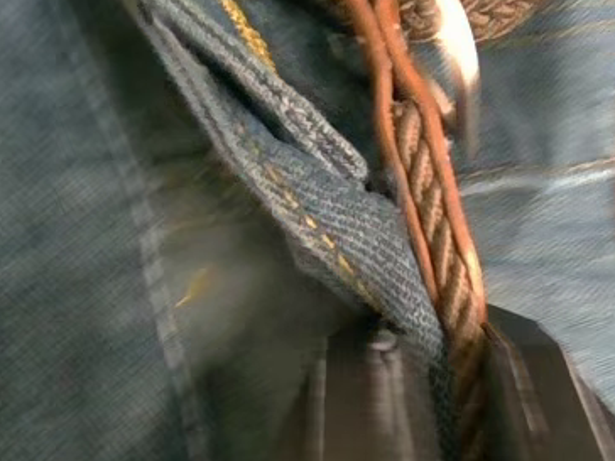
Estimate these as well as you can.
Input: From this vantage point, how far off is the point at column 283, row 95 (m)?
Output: 0.089 m
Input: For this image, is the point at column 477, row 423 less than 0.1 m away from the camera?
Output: yes
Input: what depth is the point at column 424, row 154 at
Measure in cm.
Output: 8.5 cm
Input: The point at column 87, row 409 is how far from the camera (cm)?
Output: 10.4 cm
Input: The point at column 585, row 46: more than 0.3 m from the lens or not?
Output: no
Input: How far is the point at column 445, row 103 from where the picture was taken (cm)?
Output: 9.7 cm
